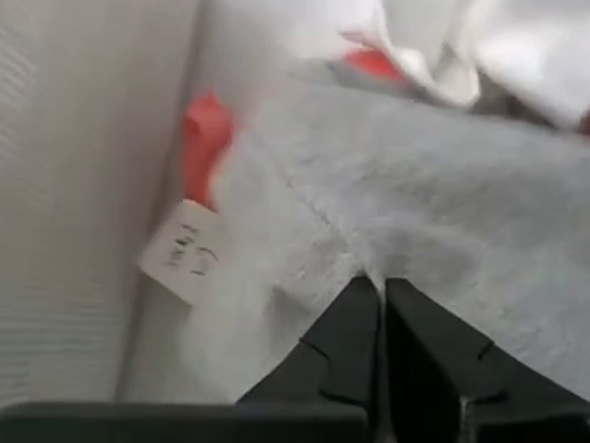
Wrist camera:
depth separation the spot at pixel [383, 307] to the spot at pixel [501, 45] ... 5.4 cm
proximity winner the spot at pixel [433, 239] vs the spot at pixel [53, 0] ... the spot at pixel [433, 239]
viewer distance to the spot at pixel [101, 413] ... 3.5 cm
